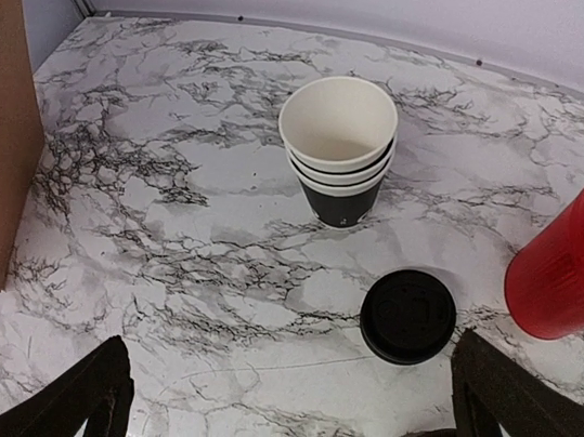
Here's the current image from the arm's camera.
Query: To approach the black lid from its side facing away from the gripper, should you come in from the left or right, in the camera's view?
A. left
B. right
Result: B. right
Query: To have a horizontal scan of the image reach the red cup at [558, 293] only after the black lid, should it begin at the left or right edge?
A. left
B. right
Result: A. left
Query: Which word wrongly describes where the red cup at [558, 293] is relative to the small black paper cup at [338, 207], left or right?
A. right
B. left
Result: B. left
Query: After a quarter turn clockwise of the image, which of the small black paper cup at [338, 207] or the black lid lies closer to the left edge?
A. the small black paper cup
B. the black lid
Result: B. the black lid
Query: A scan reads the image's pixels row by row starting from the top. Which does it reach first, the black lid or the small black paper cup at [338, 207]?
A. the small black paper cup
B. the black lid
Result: A. the small black paper cup
